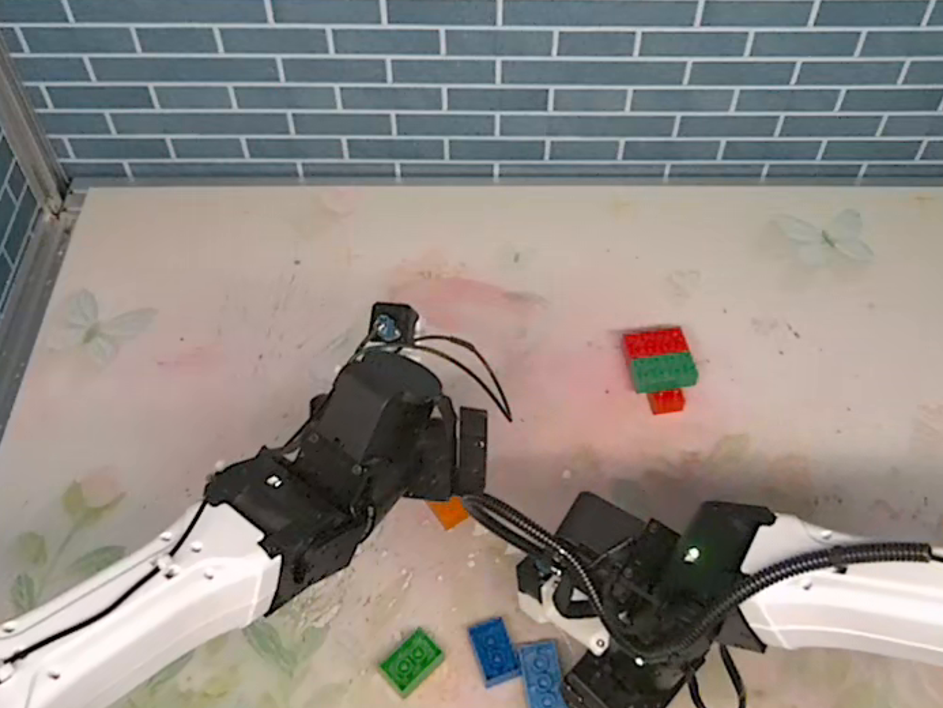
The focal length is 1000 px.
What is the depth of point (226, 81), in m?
1.15
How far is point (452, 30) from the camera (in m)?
1.10
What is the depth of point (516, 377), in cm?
106.9
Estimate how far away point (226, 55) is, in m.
1.12
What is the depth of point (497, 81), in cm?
115.3
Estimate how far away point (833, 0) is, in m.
1.07
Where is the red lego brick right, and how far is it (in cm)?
(659, 343), 103.9 cm
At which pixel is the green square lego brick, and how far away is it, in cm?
(408, 665), 85.2 cm
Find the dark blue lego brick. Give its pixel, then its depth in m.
(497, 654), 0.856 m
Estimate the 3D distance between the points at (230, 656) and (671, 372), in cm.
49.5
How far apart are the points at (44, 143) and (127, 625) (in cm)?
86.4
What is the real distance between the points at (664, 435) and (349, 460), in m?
0.47
